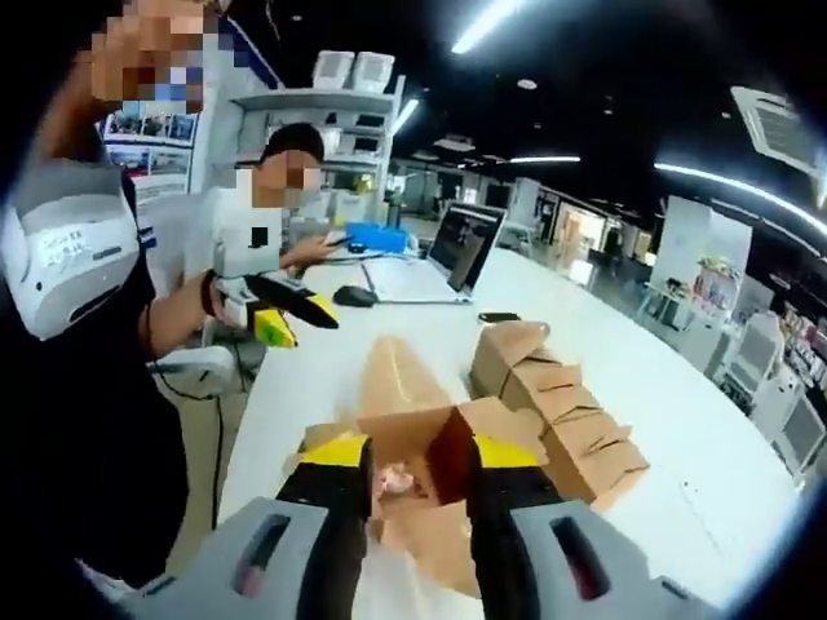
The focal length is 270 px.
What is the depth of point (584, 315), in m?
0.779
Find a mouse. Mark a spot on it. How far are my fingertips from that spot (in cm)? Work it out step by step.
Where the fingertips would meet: at (442, 423), depth ≈ 12.8 cm
Mouse: at (349, 296), depth ≈ 60.1 cm
Forward = object depth - fingertip depth = 60.1 - 12.8 = 47.3 cm
Right of the fingertips ≈ -17.0 cm
Down from the fingertips ≈ -9.0 cm
Straight-line distance = √(forward² + right² + down²) = √(47.3² + (-17.0)² + (-9.0)²) = 51.1 cm
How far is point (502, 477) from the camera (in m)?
0.077
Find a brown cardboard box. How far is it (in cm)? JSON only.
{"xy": [432, 439], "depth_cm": 26.7}
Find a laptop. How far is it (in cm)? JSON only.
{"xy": [443, 278], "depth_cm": 84.1}
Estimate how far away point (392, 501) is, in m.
0.220
